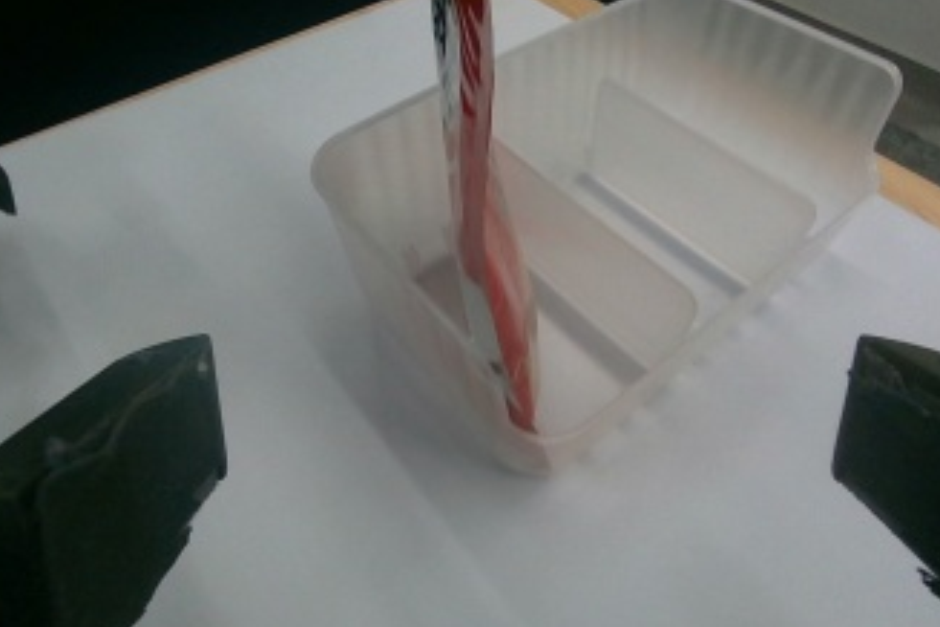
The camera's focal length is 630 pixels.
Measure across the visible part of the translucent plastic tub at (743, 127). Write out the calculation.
Physical size ≈ 15.1 cm
Opposite edges: (514, 51), (738, 314)
Size in the image = sqrt((738 - 514)^2 + (314 - 51)^2) = 345 px
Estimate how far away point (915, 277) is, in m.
0.314
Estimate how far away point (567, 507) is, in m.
0.250
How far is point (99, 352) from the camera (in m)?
0.301
